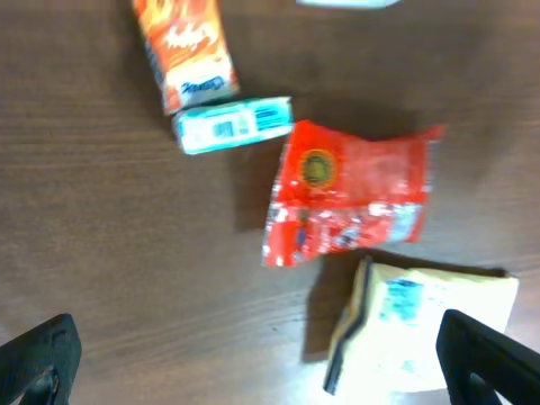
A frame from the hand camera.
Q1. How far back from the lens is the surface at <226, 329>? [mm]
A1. Depth: 320 mm.

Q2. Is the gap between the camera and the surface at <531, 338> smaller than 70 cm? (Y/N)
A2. Y.

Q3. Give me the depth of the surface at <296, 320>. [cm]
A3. About 34.2 cm.

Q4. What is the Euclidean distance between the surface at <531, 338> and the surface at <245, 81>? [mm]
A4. Close to 467 mm.

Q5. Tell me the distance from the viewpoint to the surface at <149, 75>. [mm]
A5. I'd estimate 262 mm.

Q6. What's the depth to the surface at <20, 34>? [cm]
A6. Depth: 23.2 cm.

